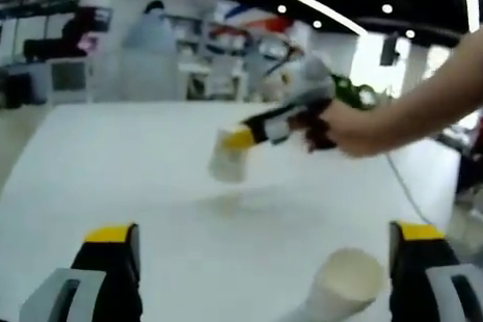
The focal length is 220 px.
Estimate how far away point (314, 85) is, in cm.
30.2
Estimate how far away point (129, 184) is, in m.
0.391
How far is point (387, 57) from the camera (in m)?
1.888
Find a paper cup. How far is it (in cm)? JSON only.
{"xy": [227, 165], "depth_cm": 33.7}
